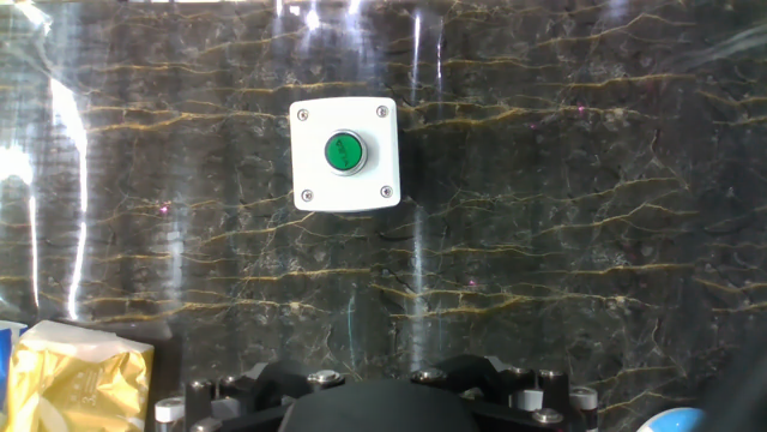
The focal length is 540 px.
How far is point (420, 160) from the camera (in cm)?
42.1
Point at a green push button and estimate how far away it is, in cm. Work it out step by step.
Position in the image: (344, 151)
Edge pixels: (332, 137), (359, 168)
Size in pixels = √((359 − 332)² + (168 − 137)²) = 41 px
True size ≈ 2.5 cm
Depth = focal length × true size ÷ size in pixels = 540 × 2.5 ÷ 41 = 32.9 cm
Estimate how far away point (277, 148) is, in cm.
42.0
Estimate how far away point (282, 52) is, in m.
0.421
